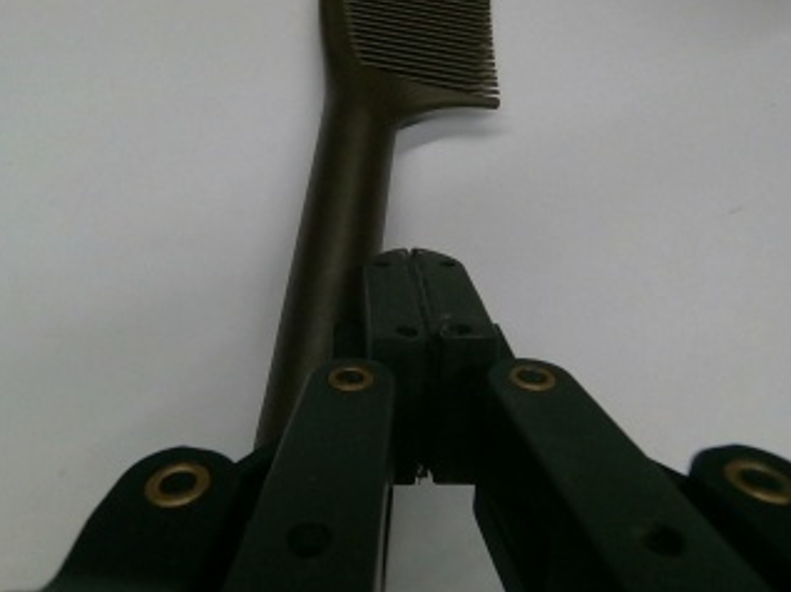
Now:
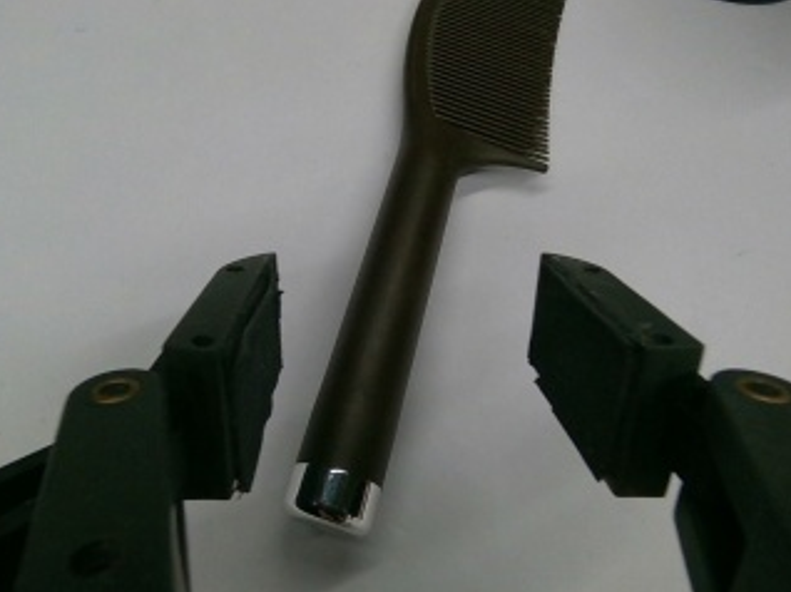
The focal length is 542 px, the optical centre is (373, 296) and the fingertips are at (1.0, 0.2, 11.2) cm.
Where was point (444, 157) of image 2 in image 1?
[375, 110]
